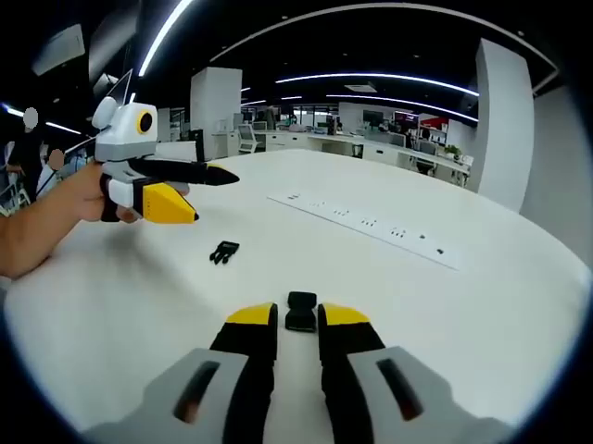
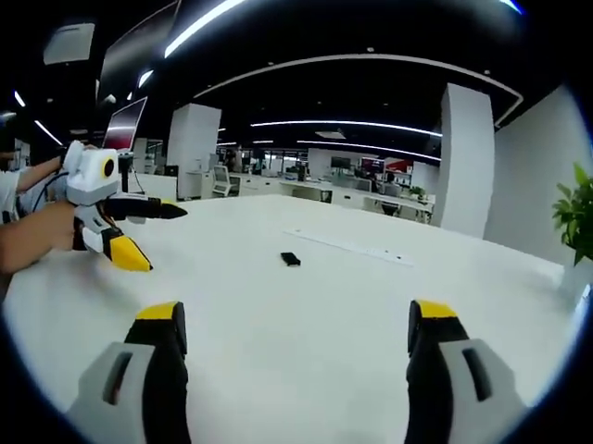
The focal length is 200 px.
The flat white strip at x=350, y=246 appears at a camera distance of 1.3 ft.
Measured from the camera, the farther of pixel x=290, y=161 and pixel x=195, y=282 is pixel x=290, y=161.
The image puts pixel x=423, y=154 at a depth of 14.7 ft.
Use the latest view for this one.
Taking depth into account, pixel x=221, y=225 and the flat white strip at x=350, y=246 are 1.0 ft apart.
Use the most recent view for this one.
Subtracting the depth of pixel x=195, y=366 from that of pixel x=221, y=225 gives 1.1 ft.
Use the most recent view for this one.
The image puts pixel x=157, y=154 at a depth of 14.4 ft.
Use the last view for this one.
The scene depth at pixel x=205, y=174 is 12.0 ft.
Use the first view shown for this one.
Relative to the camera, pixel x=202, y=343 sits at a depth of 0.3 ft.
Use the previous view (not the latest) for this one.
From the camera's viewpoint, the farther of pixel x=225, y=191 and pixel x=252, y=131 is pixel x=252, y=131.
